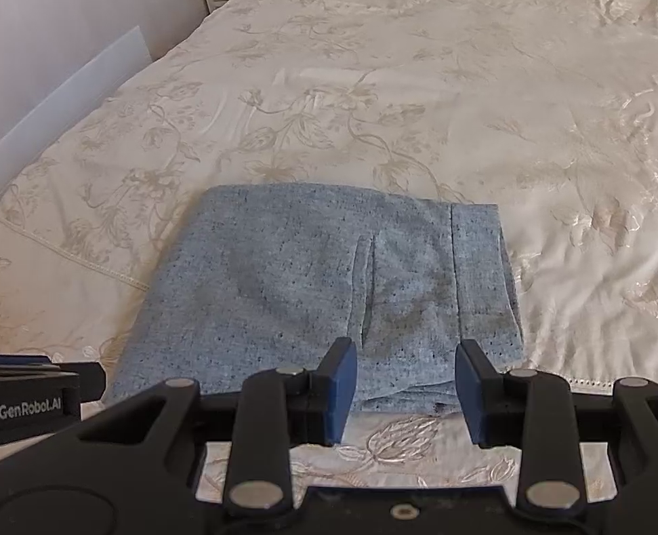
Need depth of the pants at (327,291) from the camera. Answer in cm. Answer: 39.7 centimeters
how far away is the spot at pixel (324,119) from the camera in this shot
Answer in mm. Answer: 587 millimeters
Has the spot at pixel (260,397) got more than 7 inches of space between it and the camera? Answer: No
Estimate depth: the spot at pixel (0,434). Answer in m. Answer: 0.135 meters
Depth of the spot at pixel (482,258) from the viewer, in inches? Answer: 15.4 inches
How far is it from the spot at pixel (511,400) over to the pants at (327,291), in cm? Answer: 30.6 centimeters
